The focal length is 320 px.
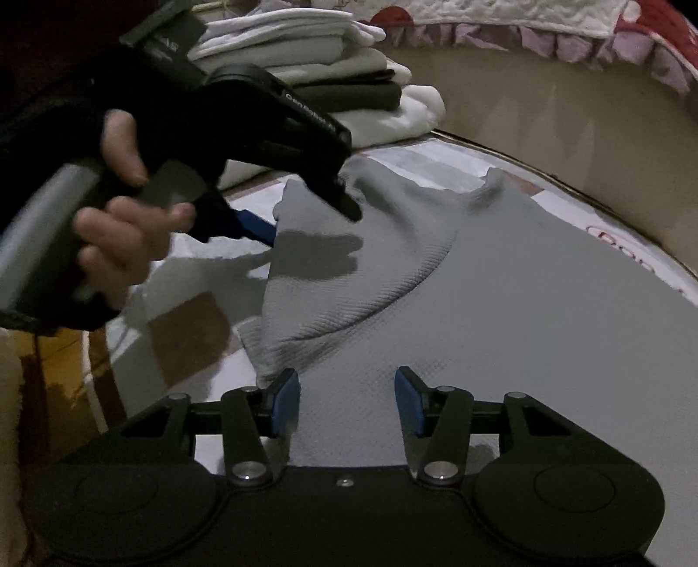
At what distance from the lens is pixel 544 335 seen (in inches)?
7.01

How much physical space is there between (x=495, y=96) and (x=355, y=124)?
231 mm

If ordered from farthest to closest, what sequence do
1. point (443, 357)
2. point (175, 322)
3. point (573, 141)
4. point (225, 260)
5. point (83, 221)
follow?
point (573, 141)
point (225, 260)
point (175, 322)
point (443, 357)
point (83, 221)

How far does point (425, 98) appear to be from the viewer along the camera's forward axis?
434mm

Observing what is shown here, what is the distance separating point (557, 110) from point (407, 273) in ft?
1.21

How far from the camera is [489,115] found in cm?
41.8

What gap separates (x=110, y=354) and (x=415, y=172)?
14.44 inches

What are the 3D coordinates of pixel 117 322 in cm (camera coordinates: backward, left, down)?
(-20.6, 17.3, 1.5)

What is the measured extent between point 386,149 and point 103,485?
48.4 centimetres

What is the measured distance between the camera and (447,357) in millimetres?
173

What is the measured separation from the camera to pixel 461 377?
0.16m

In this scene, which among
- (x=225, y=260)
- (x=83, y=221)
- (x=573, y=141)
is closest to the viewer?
(x=83, y=221)

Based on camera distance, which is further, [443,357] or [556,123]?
[556,123]

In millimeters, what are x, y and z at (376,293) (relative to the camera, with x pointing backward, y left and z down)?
(-199, -20, -6)

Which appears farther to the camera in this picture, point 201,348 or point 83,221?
point 201,348

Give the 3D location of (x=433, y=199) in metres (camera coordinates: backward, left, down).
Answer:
(-0.275, -0.082, -0.094)

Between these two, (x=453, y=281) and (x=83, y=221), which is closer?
(x=83, y=221)

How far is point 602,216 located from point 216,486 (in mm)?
448

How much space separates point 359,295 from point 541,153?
396 millimetres

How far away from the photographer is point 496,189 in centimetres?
27.8

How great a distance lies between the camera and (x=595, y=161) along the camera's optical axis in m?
0.30

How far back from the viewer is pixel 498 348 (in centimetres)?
17.5

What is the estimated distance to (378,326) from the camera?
189mm
